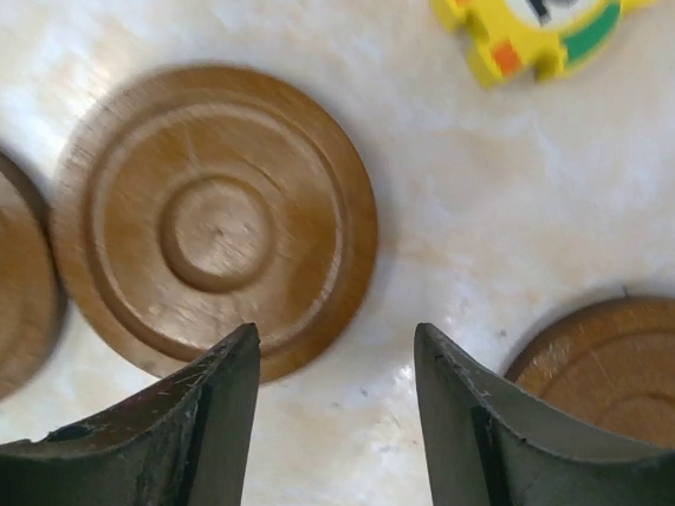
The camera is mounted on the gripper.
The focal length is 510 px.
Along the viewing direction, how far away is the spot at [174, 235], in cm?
That's 17.6 cm.
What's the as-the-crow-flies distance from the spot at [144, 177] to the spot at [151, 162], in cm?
That's roughly 0.6 cm.
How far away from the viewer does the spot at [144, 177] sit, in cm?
The spot at [144, 177] sits about 17.2 cm away.
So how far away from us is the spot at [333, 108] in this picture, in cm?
Maybe 17.4 cm.
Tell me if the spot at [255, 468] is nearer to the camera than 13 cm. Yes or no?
No.
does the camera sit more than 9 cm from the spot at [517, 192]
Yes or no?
Yes.
